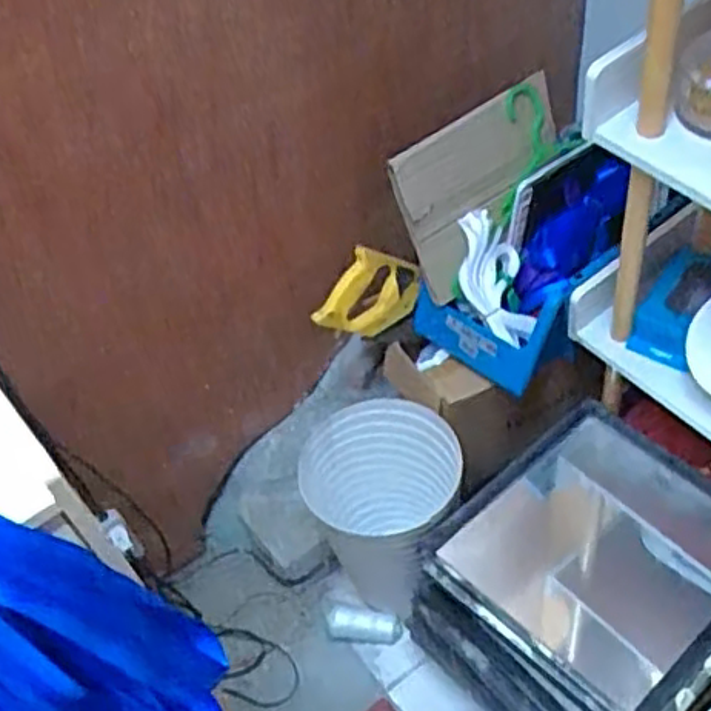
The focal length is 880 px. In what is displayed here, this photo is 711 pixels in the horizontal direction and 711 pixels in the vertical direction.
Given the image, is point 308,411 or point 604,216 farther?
point 308,411

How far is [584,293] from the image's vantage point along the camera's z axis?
111.0 centimetres

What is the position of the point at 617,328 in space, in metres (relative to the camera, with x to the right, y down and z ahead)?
(0.342, -0.034, 1.123)

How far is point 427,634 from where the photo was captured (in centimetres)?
118.7

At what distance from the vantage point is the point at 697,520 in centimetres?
117.7

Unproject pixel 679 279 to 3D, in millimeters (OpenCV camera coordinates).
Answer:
(427, -100, 1133)

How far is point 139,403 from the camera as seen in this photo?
55.51 inches

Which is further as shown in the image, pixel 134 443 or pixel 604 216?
pixel 134 443

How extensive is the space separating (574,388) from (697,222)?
299 millimetres

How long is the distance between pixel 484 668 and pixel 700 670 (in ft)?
0.887

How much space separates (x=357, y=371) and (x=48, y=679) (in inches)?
36.32

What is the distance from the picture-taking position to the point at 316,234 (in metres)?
1.409

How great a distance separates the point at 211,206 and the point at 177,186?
0.074m

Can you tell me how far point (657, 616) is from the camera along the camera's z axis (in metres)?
1.516

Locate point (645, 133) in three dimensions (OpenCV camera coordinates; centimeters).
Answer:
(30.0, -22.8, 90.1)

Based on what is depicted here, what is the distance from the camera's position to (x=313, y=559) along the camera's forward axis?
4.659 ft

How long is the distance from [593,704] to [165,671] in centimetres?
51.5

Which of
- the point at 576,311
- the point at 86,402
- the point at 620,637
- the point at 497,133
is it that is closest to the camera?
the point at 576,311

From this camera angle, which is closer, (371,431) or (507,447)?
(371,431)

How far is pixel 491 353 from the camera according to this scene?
1197 mm

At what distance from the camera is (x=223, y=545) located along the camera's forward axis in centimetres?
146.6

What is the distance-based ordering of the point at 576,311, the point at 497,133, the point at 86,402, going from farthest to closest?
the point at 86,402, the point at 497,133, the point at 576,311

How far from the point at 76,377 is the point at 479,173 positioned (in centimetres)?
65.6
